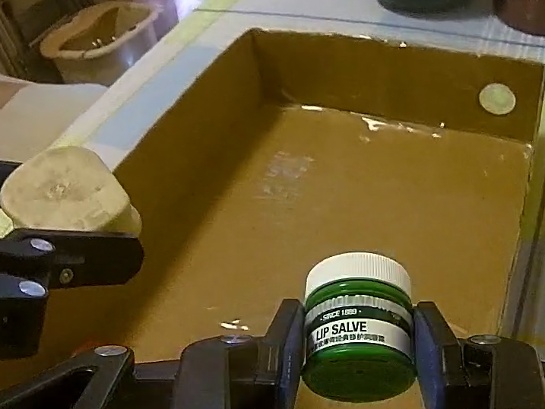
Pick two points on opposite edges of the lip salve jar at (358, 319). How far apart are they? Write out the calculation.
Actual size ≈ 3.6 cm
Edges: (358, 252), (358, 401)
Apparent size = 401 - 252 = 149 px
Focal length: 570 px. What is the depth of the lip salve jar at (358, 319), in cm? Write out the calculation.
Depth = focal length * actual size / apparent size = 570 * 3.6 / 149 = 13.8 cm
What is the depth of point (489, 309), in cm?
27.9
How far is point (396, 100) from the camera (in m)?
0.390
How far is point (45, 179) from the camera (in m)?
0.183
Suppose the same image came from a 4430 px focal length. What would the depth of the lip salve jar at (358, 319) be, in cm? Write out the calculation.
Depth = focal length * actual size / apparent size = 4430 * 3.6 / 149 = 107.0 cm
